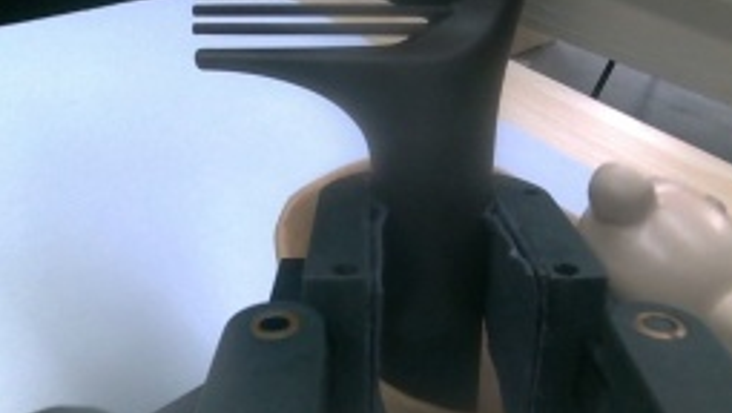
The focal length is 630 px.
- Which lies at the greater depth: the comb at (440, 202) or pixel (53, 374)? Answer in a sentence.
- Depth comparison of the comb at (440, 202) and pixel (53, 374): the farther is pixel (53, 374).
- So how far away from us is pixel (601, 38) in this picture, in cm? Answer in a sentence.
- Measured from the camera, pixel (601, 38) is 144.6 cm away.
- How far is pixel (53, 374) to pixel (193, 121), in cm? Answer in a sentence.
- The real-world distance between pixel (53, 374) and pixel (193, 121) is approximately 15.2 cm.
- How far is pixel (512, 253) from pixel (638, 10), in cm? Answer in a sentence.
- The 3D distance between pixel (512, 253) and pixel (638, 10) comes to 146.0 cm.
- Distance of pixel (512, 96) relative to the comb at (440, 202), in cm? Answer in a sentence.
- The straight-line distance between the comb at (440, 202) and pixel (512, 96) is 31.8 cm.
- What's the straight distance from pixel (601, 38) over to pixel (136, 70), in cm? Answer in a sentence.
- The real-world distance between pixel (601, 38) and pixel (136, 70) is approximately 132.8 cm.
